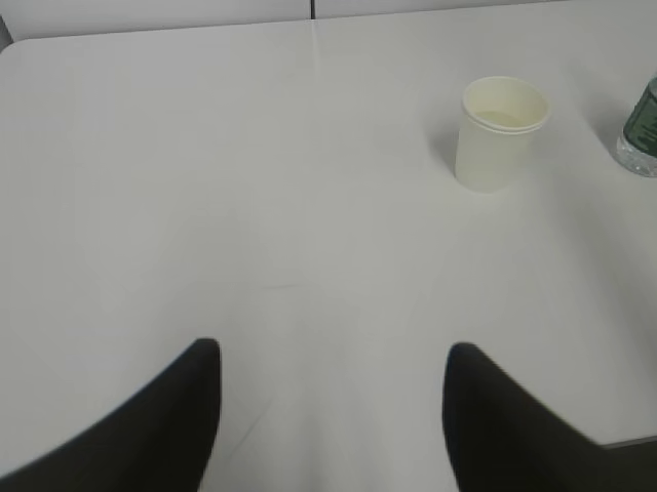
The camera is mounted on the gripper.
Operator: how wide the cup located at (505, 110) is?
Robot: Probably around 58 mm.
